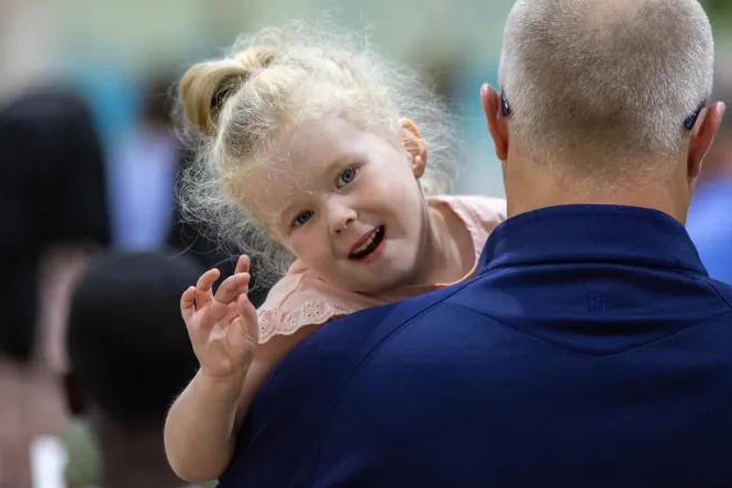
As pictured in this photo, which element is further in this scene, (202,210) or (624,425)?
(202,210)

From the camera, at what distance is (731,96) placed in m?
7.39

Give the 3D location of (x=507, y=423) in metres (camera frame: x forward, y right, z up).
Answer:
(2.85, 0.16, -0.20)

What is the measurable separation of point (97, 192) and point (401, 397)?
23.3 ft

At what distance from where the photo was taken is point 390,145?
405 centimetres

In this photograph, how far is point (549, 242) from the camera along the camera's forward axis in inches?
119

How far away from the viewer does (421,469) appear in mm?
2852

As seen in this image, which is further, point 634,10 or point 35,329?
point 35,329

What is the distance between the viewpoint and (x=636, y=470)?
9.20ft

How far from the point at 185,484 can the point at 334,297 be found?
1.24 meters

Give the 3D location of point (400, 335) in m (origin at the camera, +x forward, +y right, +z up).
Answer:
(2.97, 0.04, -0.11)

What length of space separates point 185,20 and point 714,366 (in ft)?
55.3

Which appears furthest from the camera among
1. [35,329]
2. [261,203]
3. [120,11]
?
[120,11]

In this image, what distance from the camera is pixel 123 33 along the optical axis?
19425 millimetres

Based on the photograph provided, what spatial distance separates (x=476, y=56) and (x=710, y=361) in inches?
604

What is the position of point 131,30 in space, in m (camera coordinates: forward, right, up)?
(19.42, -1.79, 1.63)

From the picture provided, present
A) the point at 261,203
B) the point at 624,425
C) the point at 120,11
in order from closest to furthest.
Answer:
the point at 624,425 < the point at 261,203 < the point at 120,11

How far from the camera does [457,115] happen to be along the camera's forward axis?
526cm

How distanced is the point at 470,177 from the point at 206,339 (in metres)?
12.2

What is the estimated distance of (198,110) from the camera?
4079mm

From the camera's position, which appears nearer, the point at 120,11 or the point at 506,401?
the point at 506,401

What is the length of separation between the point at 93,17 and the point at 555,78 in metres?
16.7

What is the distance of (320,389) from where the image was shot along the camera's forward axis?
118 inches
